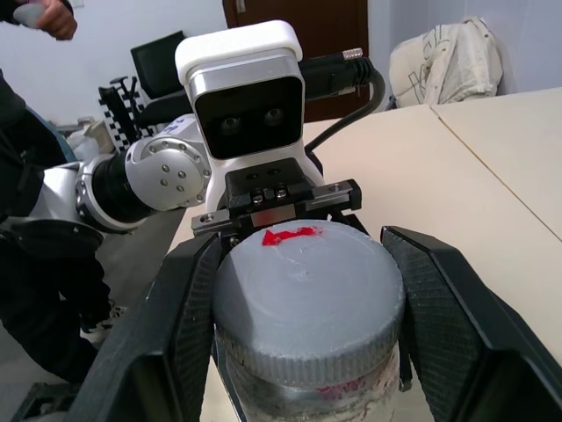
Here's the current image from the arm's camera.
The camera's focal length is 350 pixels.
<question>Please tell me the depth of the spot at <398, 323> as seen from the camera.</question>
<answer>3 inches.</answer>
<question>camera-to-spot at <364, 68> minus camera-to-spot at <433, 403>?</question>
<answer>3 inches.</answer>
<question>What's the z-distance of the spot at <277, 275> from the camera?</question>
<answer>3 inches.</answer>
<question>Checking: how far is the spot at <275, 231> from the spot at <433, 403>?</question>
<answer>2 inches.</answer>
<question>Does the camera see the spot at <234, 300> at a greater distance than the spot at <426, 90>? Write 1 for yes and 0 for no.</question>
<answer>0</answer>
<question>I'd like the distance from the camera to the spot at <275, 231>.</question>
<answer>4 inches.</answer>
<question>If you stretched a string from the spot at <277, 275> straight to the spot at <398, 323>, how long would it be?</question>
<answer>1 inch.</answer>
